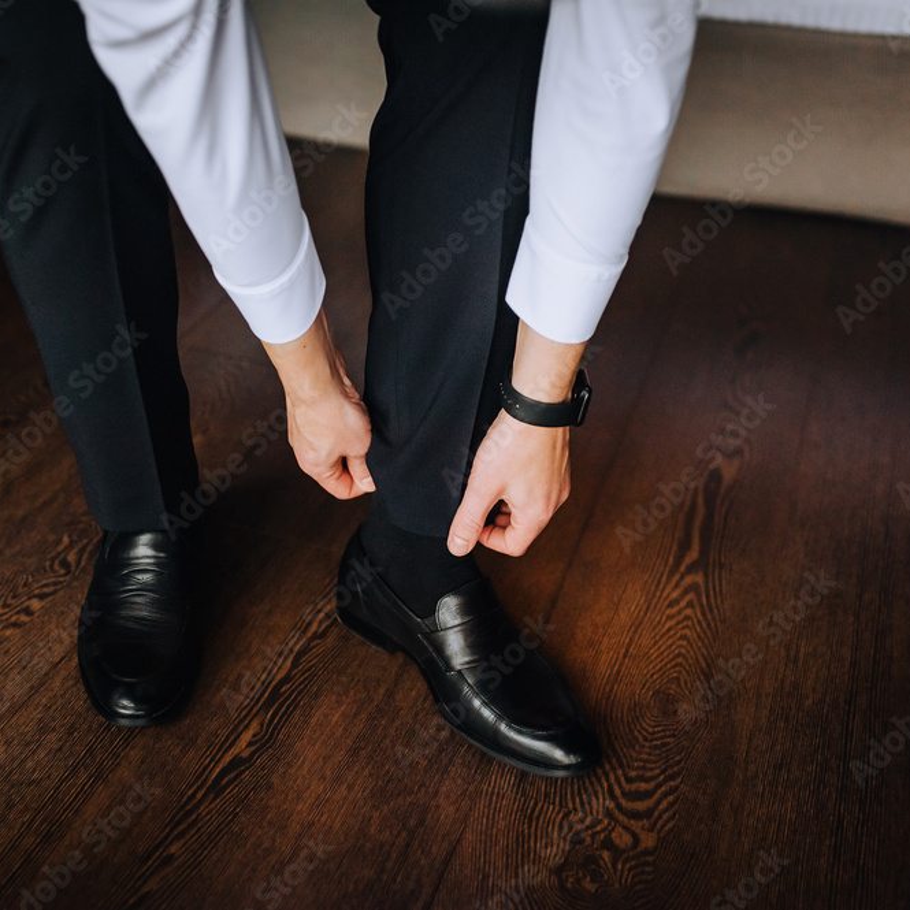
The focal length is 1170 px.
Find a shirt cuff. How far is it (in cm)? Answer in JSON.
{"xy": [283, 296], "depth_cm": 94.4}
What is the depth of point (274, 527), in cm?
136.7
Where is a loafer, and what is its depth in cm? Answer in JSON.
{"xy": [476, 668], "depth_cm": 113.2}
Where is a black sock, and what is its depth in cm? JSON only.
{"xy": [415, 563], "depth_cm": 115.4}
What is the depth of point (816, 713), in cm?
115.7
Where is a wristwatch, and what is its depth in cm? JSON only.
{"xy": [546, 407], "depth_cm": 97.5}
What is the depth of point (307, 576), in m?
1.30
